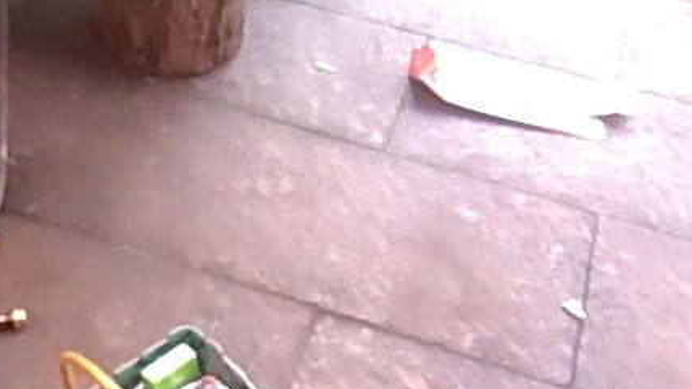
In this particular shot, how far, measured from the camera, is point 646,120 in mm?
1496

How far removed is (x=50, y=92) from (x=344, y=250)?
0.519m

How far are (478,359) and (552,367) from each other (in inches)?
3.47

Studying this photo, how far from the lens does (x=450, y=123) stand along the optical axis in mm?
1432

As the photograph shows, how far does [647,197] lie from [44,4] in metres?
0.967

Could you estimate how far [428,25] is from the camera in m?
1.611

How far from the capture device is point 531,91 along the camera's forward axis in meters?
1.513

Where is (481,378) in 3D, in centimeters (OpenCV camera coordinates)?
(15.4, 21.0, 110.6)

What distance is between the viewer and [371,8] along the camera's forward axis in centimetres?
163.8

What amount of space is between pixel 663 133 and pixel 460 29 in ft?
1.195

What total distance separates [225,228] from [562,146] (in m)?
0.532

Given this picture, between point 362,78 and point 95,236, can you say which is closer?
point 95,236

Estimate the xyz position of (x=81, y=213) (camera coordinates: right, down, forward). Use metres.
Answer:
(-0.333, 0.024, 1.195)

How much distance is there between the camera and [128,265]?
3.754 feet

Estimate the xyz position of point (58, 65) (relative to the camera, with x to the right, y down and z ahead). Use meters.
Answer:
(-0.438, -0.197, 1.451)

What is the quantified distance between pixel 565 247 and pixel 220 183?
0.462 metres

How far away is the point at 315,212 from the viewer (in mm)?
1262

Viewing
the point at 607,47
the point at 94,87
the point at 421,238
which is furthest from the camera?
the point at 607,47

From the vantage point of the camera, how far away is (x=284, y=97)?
1431mm

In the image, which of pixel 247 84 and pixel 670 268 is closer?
pixel 670 268

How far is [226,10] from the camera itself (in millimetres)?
1394

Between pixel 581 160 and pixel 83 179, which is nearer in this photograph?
pixel 83 179

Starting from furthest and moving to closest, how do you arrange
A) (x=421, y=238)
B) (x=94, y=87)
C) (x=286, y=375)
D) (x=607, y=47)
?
1. (x=607, y=47)
2. (x=94, y=87)
3. (x=421, y=238)
4. (x=286, y=375)
